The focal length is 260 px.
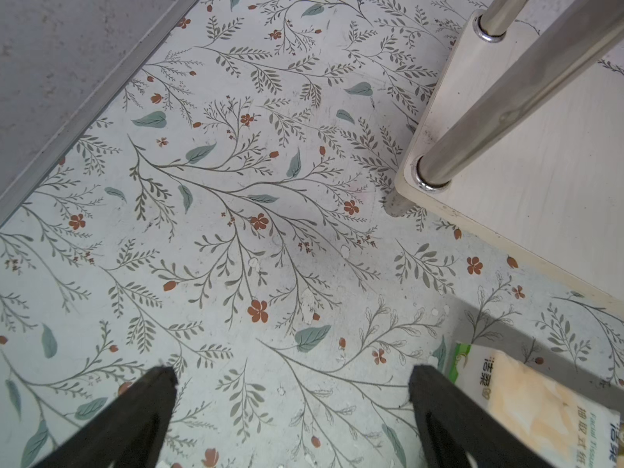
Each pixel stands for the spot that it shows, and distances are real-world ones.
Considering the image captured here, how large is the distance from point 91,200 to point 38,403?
0.153 meters

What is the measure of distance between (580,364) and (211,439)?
1.042 ft

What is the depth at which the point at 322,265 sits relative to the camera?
0.238 meters

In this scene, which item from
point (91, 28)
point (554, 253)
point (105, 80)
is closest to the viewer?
point (554, 253)

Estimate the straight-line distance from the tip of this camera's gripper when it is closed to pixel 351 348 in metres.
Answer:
0.139

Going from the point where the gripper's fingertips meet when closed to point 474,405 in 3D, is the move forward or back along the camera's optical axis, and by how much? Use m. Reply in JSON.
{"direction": "back", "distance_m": 0.022}

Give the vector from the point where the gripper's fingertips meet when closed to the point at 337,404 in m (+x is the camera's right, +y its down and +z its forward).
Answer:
(0.024, 0.078, 0.116)

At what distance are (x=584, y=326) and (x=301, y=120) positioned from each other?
12.76 inches

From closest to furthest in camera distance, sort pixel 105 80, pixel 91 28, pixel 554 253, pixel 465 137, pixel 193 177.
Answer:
pixel 465 137, pixel 554 253, pixel 193 177, pixel 91 28, pixel 105 80

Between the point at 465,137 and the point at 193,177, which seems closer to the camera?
the point at 465,137

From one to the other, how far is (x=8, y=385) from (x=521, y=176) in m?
0.417

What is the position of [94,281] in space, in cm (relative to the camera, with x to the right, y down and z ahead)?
(-18.3, 3.7, 21.1)

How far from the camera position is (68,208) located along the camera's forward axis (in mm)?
222

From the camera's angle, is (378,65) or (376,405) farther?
(378,65)

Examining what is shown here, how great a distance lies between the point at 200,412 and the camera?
0.198 meters

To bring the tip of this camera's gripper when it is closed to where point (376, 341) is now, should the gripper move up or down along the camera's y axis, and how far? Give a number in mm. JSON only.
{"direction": "down", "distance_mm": 37}

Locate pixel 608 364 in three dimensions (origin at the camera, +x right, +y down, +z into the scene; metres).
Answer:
(0.262, 0.108, 0.248)

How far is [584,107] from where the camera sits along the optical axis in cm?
23.5

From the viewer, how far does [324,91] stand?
11.27 inches

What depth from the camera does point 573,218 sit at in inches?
8.03

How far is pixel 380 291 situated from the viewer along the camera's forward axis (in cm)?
23.9

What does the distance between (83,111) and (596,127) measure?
0.509 metres

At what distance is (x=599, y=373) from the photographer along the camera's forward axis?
0.803ft

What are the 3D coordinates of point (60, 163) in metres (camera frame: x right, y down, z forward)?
(-0.235, -0.062, 0.232)

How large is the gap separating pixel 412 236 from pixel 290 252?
4.64 inches

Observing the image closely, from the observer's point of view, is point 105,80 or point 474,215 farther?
point 105,80

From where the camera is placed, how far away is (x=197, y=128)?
257 mm
